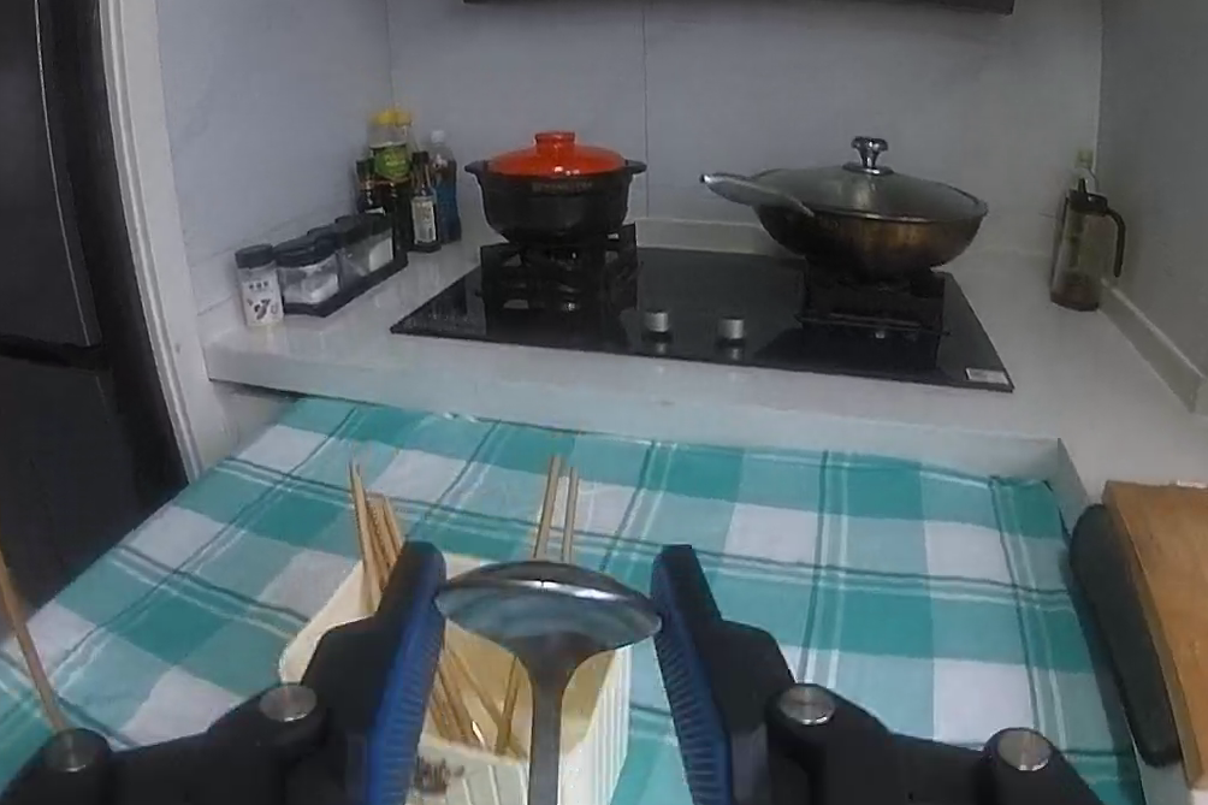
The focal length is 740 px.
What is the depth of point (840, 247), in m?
0.782
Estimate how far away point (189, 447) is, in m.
0.917
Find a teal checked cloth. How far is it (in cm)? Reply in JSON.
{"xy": [859, 557], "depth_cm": 55.7}
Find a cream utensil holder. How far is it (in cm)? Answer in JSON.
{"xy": [576, 786], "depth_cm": 29.7}
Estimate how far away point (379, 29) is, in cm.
121.2
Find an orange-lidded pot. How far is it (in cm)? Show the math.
Position in the image: (555, 196)
Endpoints: (481, 190), (636, 177)
Span in pixels = sqrt((636 - 481)^2 + (190 - 177)^2) = 156 px
True span: about 20.6 cm
Distance = focal length * true span / span in pixels = 740 * 20.6 / 156 = 97.7 cm
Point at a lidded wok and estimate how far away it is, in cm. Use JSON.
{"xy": [859, 220], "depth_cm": 74.6}
